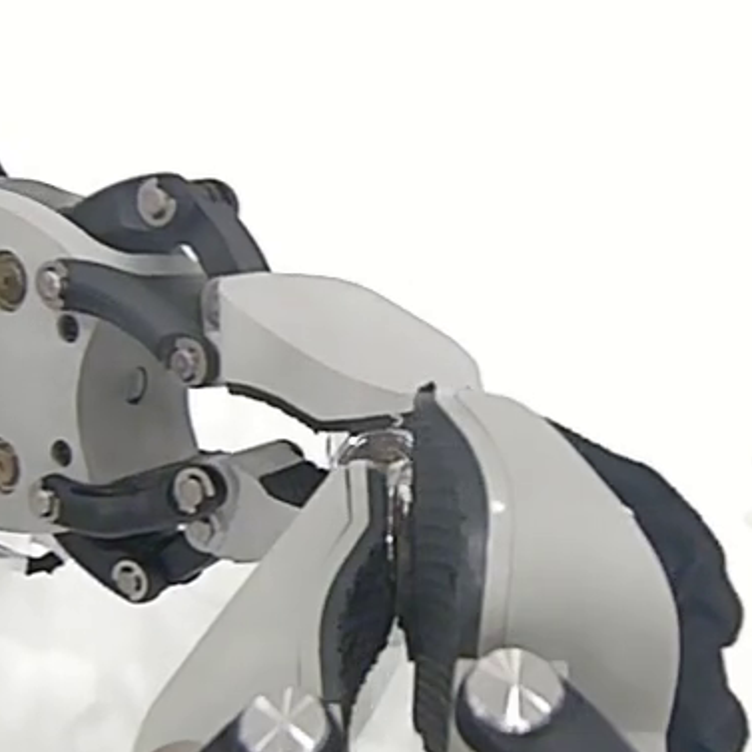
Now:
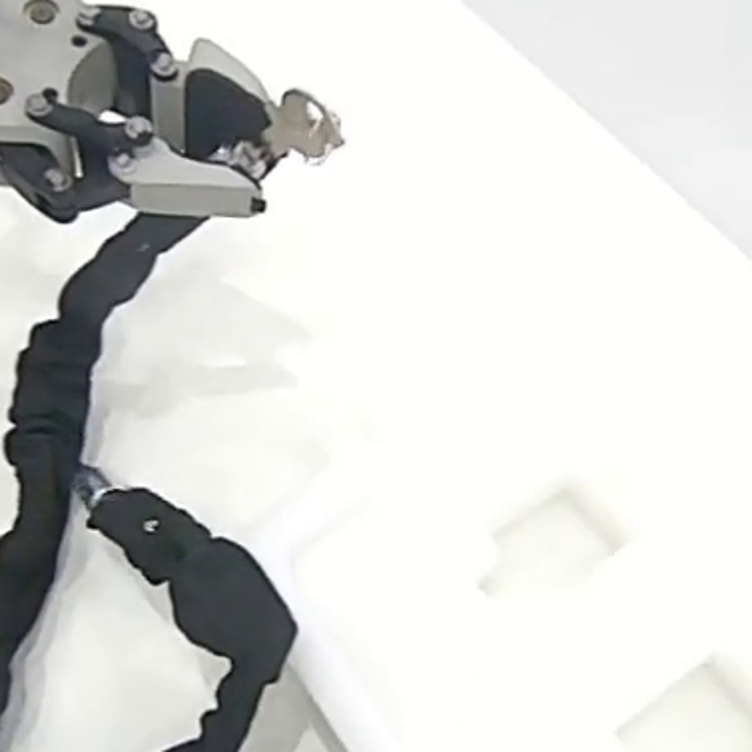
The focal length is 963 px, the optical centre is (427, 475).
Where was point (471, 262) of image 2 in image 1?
[683, 147]
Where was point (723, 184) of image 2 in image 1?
out of view
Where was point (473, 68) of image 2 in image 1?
out of view
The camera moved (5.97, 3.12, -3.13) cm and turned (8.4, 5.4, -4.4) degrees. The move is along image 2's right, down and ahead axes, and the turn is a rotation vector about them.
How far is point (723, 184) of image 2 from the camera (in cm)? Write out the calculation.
Match in image 1: out of view, so can't triangulate
Depth ≈ 134.5 cm
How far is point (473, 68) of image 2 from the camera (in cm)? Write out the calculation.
Match in image 1: out of view, so can't triangulate
Depth ≈ 55.5 cm
